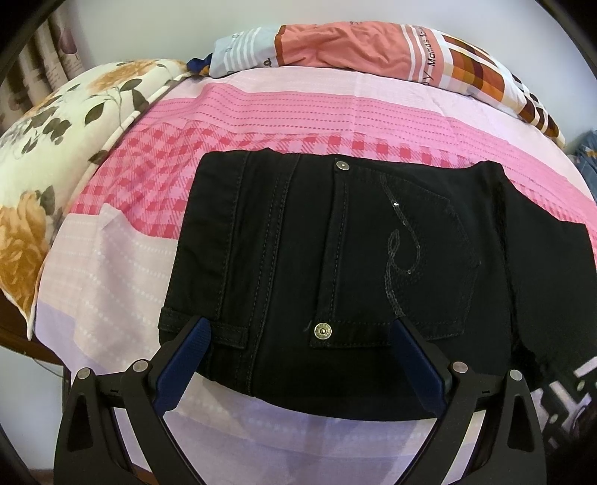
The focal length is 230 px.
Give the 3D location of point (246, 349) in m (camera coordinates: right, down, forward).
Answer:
(-0.028, 0.052, 0.113)

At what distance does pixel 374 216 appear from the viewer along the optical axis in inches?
5.60

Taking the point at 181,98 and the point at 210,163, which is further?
the point at 181,98

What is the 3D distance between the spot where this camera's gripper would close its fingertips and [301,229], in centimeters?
4.9

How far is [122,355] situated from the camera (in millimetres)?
114

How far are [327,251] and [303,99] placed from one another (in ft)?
0.90

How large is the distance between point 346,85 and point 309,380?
41.3 centimetres

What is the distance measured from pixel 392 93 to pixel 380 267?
339 millimetres

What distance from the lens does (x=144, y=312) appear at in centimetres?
14.8

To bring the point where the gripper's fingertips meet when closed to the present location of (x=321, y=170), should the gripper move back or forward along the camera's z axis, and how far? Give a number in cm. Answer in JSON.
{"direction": "forward", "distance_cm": 2.0}

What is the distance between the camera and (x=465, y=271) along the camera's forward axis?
135 mm

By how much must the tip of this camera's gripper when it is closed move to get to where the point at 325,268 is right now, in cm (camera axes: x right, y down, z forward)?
(1.6, -2.5, 0.2)

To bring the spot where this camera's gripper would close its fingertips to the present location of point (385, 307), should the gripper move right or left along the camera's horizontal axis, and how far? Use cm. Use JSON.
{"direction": "right", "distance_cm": 5.2}

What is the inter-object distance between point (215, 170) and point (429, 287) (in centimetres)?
16.5

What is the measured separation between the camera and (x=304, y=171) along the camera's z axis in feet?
0.49

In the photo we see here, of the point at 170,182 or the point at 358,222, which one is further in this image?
the point at 170,182

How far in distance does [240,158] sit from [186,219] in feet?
0.19

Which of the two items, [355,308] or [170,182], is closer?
[355,308]

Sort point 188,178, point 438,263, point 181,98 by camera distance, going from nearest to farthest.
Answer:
point 438,263 → point 188,178 → point 181,98

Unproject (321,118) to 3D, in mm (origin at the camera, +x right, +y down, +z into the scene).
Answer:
(29, -171, 257)

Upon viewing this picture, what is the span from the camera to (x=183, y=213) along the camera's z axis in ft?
0.61

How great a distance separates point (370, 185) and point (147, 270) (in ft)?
0.63

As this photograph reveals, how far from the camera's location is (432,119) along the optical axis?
260 millimetres

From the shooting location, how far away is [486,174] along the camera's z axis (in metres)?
0.17

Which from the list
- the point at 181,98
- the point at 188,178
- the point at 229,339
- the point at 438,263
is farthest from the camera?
the point at 181,98

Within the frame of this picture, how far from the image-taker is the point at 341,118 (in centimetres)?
25.5

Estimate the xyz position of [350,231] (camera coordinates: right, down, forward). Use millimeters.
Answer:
(32, -13, 139)
